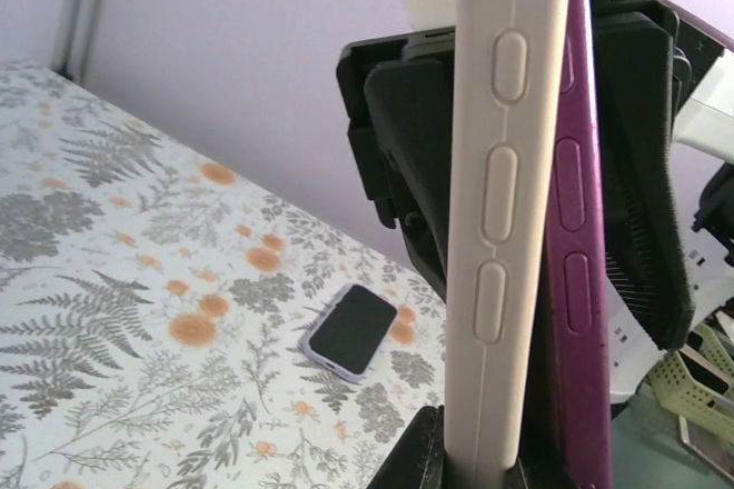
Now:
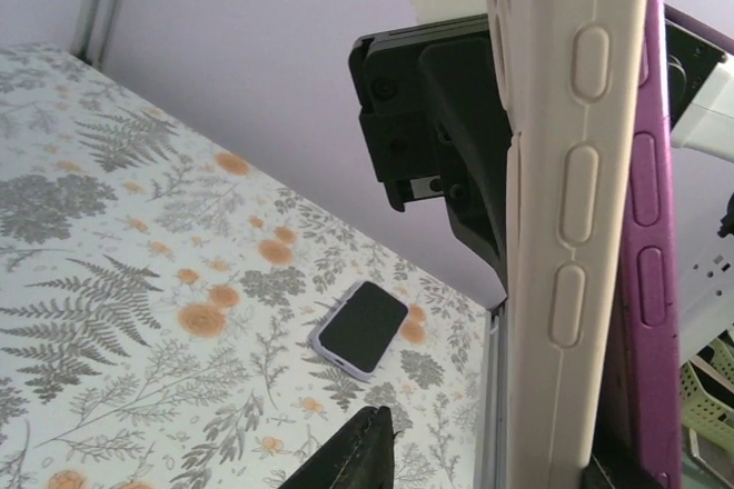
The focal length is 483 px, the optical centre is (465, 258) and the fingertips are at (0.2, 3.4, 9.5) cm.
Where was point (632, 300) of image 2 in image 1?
[557, 306]
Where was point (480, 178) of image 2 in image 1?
[427, 209]
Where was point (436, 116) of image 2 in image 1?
[385, 144]
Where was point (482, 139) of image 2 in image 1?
[426, 173]
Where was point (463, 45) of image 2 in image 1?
[415, 67]
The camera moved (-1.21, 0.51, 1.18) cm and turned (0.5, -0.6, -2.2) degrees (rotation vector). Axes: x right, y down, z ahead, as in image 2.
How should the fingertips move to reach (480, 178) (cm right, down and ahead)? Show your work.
Same point in image 1: (427, 209)
Lens distortion: small
Corrected for the turn = (427, 209) rotated by (-0.5, 0.6, 2.2) degrees = (434, 212)
Shift in x = 434 - 480 = -46 px
Pixels from centre = 434 - 465 = -31 px
Depth = (focal length × move right - pixels from centre × move ahead) / shift = (483 × (-1.21) - (-31) × 1.18) / (-46) = (-584.43 - (-36.58)) / (-46) = -547.85 / (-46) = 11.9 cm
Right of the camera = (x - centre x) × depth / focal length = (480 - 465) × 11.9 / 483 = 0.4 cm
Down from the camera = (y - centre y) × depth / focal length = (178 - 258) × 11.9 / 483 = -2.0 cm
Offset = (right, down, depth) - fingertips = (0.4, -2.0, 11.9) - (0.2, 3.4, 9.5) = (0.2, -5.4, 2.4) cm
Would closing now pinch that exact spot? no
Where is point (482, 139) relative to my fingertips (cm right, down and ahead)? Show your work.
Same point in image 1: (426, 173)
Lens distortion: small
Corrected for the turn = (426, 173) rotated by (-0.5, 0.6, 2.2) degrees = (434, 176)
Shift in x = 434 - 482 = -48 px
Pixels from centre = 434 - 465 = -31 px
Depth = (focal length × move right - pixels from centre × move ahead) / shift = (483 × (-1.21) - (-31) × 1.18) / (-48) = (-584.43 - (-36.58)) / (-48) = -547.85 / (-48) = 11.4 cm
Right of the camera = (x - centre x) × depth / focal length = (482 - 465) × 11.4 / 483 = 0.4 cm
Down from the camera = (y - centre y) × depth / focal length = (139 - 258) × 11.4 / 483 = -2.8 cm
Offset = (right, down, depth) - fingertips = (0.4, -2.8, 11.4) - (0.2, 3.4, 9.5) = (0.2, -6.2, 1.9) cm
Would closing now pinch that exact spot? no
